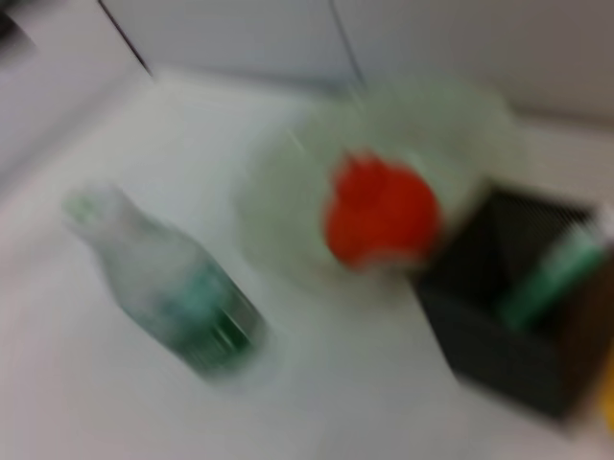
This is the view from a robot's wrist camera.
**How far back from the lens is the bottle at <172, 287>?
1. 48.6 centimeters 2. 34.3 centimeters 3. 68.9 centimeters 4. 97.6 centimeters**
2

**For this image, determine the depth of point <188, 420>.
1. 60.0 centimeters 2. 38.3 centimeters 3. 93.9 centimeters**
2

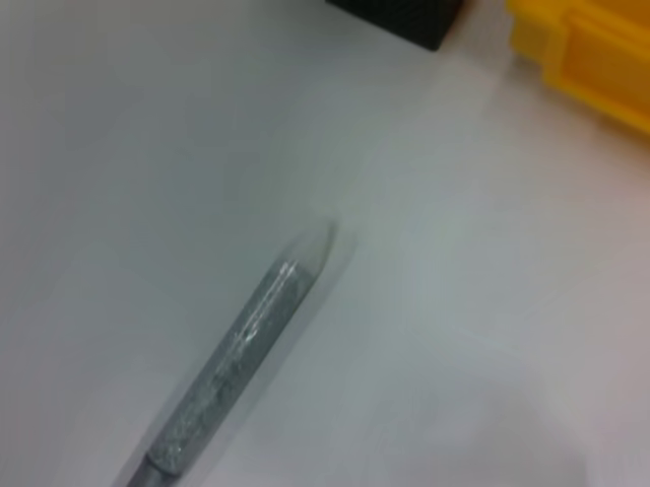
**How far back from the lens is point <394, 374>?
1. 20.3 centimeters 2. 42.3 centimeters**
1

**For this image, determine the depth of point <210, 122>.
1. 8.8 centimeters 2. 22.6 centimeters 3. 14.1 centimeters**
2

